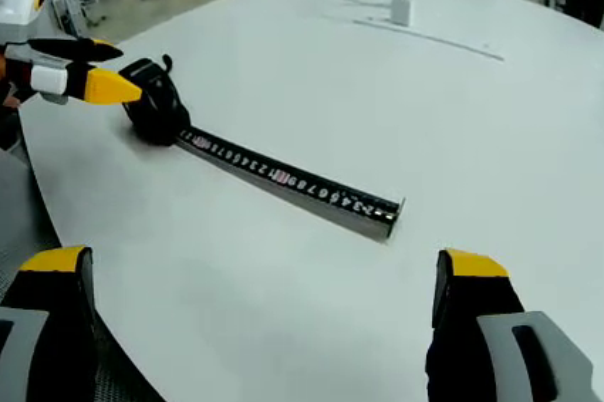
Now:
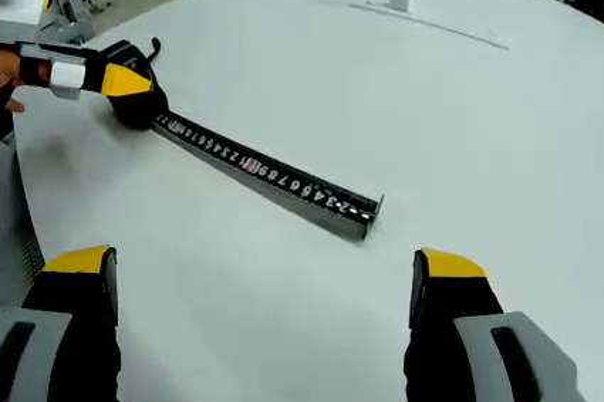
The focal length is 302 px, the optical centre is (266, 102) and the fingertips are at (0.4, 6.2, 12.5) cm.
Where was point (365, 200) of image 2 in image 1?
[388, 203]
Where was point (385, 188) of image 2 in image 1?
[403, 192]
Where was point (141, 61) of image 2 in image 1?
[165, 79]
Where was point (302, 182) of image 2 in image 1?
[329, 190]
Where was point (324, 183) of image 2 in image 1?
[350, 190]
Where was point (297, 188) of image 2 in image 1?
[326, 195]
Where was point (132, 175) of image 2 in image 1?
[157, 188]
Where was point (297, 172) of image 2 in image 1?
[324, 181]
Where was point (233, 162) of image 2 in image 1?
[262, 174]
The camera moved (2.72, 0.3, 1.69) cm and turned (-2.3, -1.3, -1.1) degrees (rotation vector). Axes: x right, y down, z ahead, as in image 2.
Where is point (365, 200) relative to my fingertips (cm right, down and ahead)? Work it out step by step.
In image 1: (388, 203)
Lens distortion: too large to triangulate
Estimated depth ≈ 18.7 cm
Right of the camera ≈ 6.6 cm
Down from the camera ≈ 6.6 cm
Offset = (right, down, depth) − fingertips = (6.6, 6.6, 18.7) − (0.4, 6.2, 12.5) = (6.2, 0.4, 6.2) cm
Between the fingers? no
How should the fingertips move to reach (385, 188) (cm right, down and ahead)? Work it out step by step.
In image 1: (403, 192)
Lens distortion: too large to triangulate
Estimated depth ≈ 21.1 cm
Right of the camera ≈ 9.1 cm
Down from the camera ≈ 6.5 cm
Offset = (right, down, depth) − fingertips = (9.1, 6.5, 21.1) − (0.4, 6.2, 12.5) = (8.7, 0.3, 8.6) cm
Between the fingers? no
